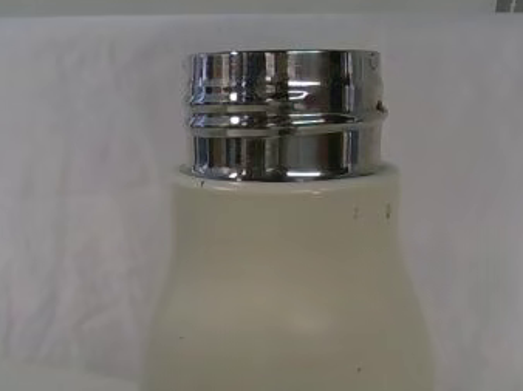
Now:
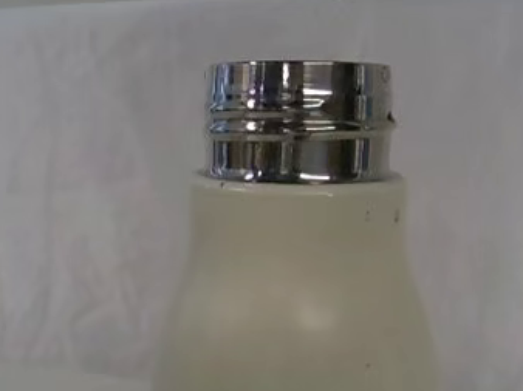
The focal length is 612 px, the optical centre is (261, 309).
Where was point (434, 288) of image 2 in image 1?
[434, 305]
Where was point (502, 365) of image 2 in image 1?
[498, 382]
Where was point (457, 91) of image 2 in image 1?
[463, 116]
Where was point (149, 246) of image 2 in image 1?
[157, 253]
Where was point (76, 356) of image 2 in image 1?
[81, 358]
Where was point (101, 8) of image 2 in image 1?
[120, 21]
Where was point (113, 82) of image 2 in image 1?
[129, 93]
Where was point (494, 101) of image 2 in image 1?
[499, 126]
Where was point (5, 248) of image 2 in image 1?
[15, 249]
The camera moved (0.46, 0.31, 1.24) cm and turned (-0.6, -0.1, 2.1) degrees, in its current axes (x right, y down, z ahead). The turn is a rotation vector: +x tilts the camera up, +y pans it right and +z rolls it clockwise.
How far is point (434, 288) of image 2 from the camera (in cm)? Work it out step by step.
Match in image 1: (434, 305)
Lens distortion: small
With the camera's turn undone = (434, 305) rotated by (0.6, 0.1, -2.1) degrees = (435, 292)
Disparity in y = 292 - 288 = 4 px, too small to triangulate
Estimated depth ≈ 48.4 cm
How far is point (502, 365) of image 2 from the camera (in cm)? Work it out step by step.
Match in image 1: (498, 382)
Lens distortion: small
With the camera's turn undone = (498, 382) rotated by (0.6, 0.1, -2.1) degrees = (501, 367)
Disparity in y = 367 - 365 = 2 px, too small to triangulate
Estimated depth ≈ 48.2 cm
